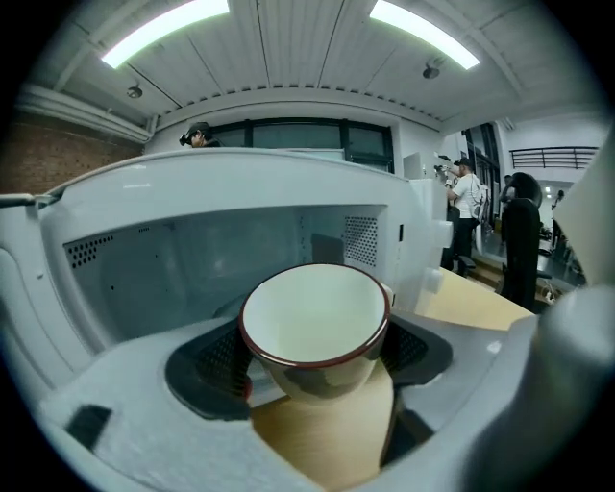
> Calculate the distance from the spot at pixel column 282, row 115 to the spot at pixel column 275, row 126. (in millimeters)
205 millimeters
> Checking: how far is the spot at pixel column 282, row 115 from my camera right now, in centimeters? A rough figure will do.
178 centimeters
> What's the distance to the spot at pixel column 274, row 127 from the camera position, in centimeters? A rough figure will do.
188 centimeters
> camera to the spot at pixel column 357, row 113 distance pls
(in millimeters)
1742 millimeters
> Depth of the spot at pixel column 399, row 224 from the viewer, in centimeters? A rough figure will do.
15 centimeters
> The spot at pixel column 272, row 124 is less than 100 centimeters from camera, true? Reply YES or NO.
NO
